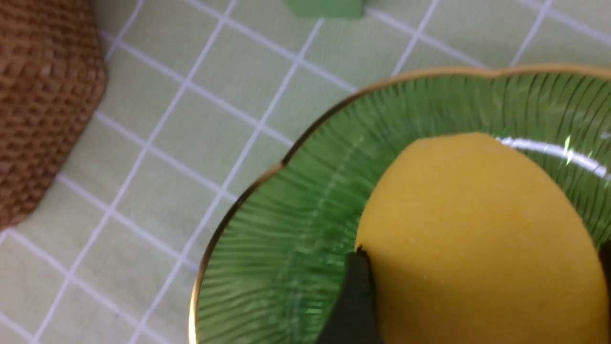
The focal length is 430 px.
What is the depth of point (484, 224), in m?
0.10
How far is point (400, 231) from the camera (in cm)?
10.6
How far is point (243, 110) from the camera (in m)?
0.25
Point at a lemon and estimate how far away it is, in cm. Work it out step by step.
Position in the image: (477, 238)
Edges: (356, 238), (591, 238)
Span in pixels = 591 − 356 = 235 px
Physical span ≈ 5.5 cm
Depth = focal length × physical span / span in pixels = 430 × 5.5 / 235 = 10.1 cm
